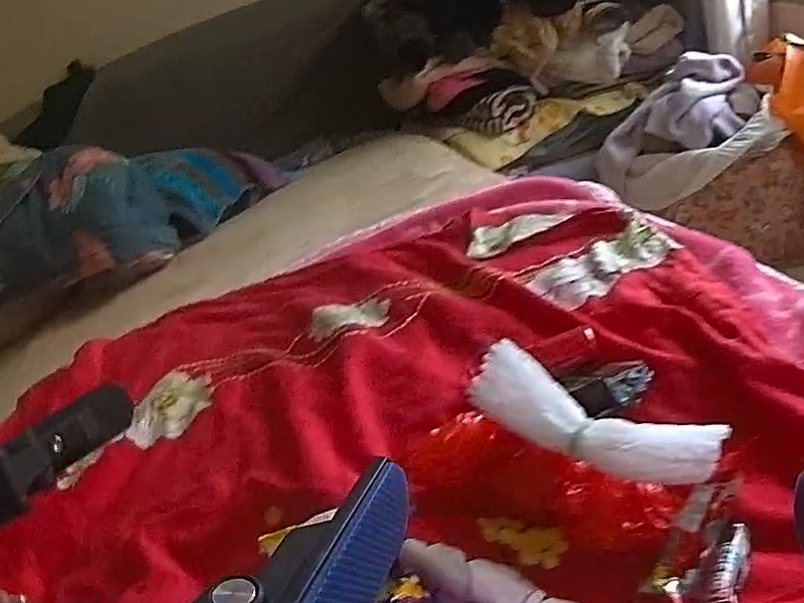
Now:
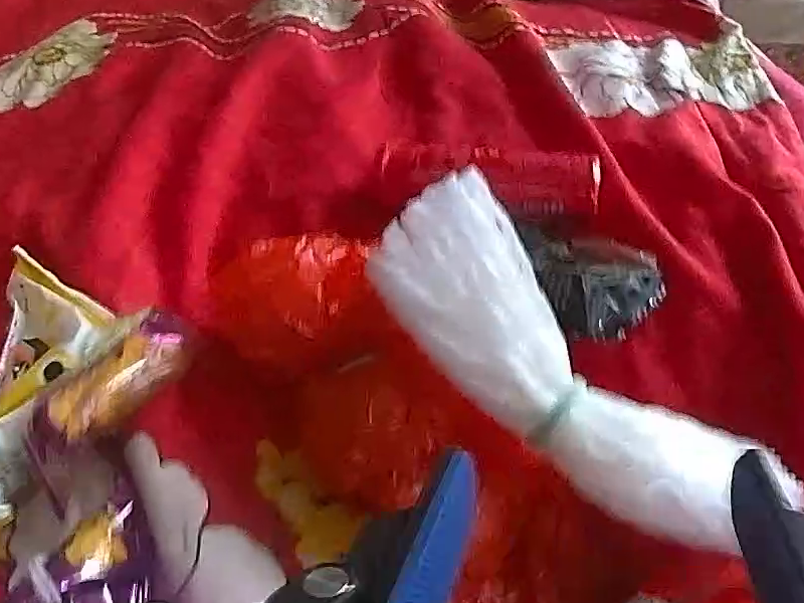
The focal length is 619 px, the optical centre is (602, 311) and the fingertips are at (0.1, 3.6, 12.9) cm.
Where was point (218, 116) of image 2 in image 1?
[346, 396]
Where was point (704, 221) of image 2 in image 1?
[657, 332]
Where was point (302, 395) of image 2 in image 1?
[491, 489]
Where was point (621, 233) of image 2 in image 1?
[617, 357]
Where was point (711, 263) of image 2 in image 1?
[670, 350]
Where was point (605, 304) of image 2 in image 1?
[622, 389]
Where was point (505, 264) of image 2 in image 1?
[529, 372]
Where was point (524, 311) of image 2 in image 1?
[548, 391]
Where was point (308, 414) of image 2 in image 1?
[497, 496]
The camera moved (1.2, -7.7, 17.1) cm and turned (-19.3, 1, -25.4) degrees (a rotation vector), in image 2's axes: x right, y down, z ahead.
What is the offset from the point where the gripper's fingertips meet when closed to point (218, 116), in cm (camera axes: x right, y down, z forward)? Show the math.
Same point in image 1: (346, 396)
Lens distortion: too large to triangulate
Depth: about 25.5 cm
Right of the camera: about -19.2 cm
Down from the camera: about -9.8 cm
Offset = (right, down, depth) - fingertips = (-19.2, -9.8, 25.5) - (0.1, 3.6, 12.9) = (-19.3, -13.4, 12.6) cm
Would closing now pinch that exact spot? no
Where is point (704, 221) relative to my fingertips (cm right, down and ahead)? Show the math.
Same point in image 1: (657, 332)
Lens distortion: small
With the camera's turn undone = (657, 332) rotated by (19.3, -1, 25.4) degrees = (680, 145)
Parallax in y = 145 - 221 = -76 px
Pixels from centre = 145 - 311 = -166 px
Depth = (focal length * move down - pixels from centre * move ahead) / parallax = (619 * (-7.7) - (-166) * 17.1) / (-76) = (-4766.3 - (-2838.6)) / (-76) = -1927.7 / (-76) = 25.4 cm
Right of the camera: about 4.3 cm
Down from the camera: about -3.8 cm
Offset = (right, down, depth) - fingertips = (4.3, -3.8, 25.4) - (0.1, 3.6, 12.9) = (4.2, -7.4, 12.5) cm
Would closing now pinch that exact spot? no
